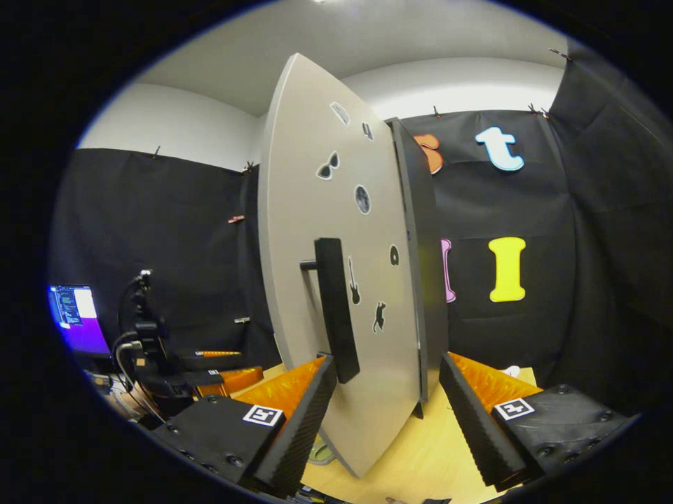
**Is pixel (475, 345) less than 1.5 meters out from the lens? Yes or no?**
Yes

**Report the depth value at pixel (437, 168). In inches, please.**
33.8 inches

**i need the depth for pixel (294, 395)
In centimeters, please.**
9.3 centimeters

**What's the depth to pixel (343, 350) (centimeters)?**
16.3 centimeters

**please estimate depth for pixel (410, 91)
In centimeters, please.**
96.7 centimeters

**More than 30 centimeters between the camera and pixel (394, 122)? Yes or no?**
Yes

